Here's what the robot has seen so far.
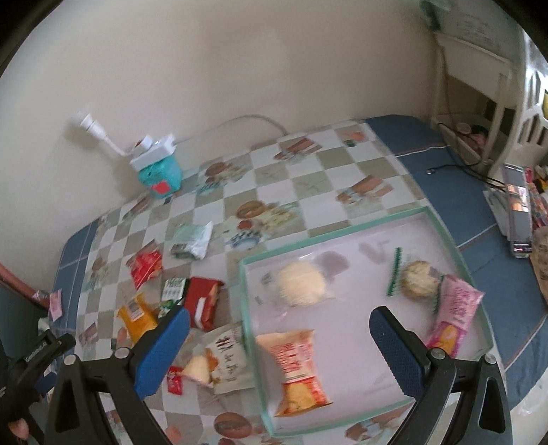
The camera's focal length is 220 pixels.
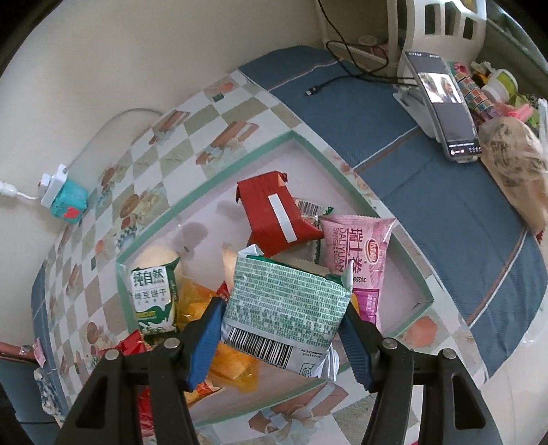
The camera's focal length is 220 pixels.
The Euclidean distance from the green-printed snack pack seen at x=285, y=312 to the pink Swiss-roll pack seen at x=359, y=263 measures 75mm.
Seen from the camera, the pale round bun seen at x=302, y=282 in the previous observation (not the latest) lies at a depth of 234mm.
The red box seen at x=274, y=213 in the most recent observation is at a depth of 175mm.
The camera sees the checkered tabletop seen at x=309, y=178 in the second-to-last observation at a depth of 395mm.
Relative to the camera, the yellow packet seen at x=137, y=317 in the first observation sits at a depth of 257mm.
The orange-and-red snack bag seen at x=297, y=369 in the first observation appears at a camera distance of 178mm.
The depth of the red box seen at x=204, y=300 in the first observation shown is 269mm.
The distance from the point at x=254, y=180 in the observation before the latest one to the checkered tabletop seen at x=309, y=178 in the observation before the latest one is 110mm.
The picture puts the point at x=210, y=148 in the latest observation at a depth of 305mm.
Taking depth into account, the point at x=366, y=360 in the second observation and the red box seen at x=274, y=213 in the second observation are 131mm apart.
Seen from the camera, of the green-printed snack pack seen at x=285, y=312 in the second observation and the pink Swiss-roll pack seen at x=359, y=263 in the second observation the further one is the pink Swiss-roll pack.
